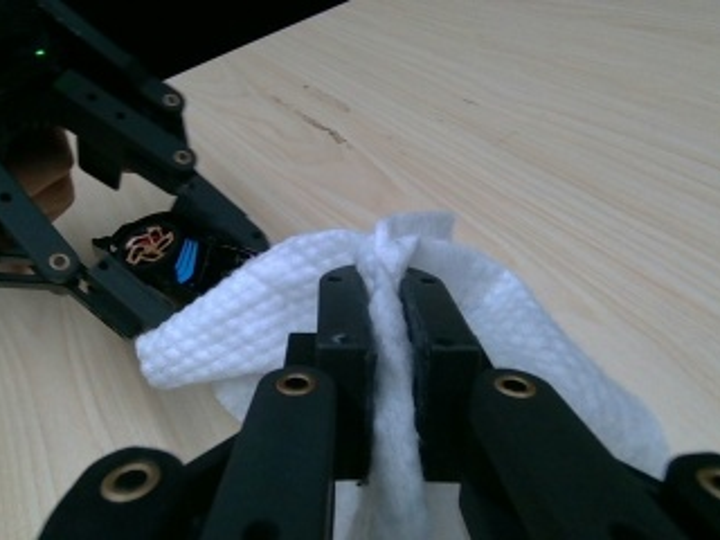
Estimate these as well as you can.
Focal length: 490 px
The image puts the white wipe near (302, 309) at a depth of twelve centimetres.
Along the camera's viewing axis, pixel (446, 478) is eight centimetres out.
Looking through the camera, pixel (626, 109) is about twenty-eight centimetres away.
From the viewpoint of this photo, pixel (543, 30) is thirty-seven centimetres away.
